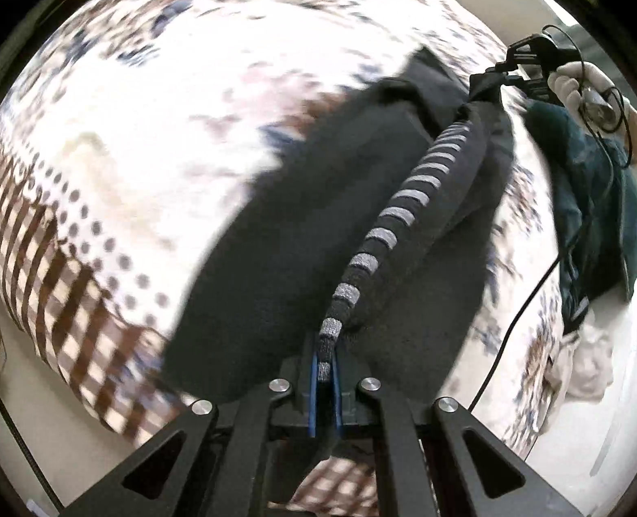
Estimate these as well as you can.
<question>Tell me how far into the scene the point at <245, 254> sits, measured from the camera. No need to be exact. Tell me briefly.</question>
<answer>Its depth is about 0.17 metres.</answer>
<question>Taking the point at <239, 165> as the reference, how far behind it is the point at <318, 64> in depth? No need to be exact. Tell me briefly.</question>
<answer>Roughly 0.04 metres farther from the camera.</answer>
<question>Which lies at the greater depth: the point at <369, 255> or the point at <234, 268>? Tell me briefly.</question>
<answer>The point at <234, 268>, it's more distant.</answer>
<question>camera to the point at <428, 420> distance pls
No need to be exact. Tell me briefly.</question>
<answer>Roughly 0.06 metres from the viewpoint.</answer>
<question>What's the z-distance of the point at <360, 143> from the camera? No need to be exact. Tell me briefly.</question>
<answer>Around 0.22 metres.</answer>
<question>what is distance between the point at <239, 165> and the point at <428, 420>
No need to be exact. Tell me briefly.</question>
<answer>roughly 0.20 metres</answer>
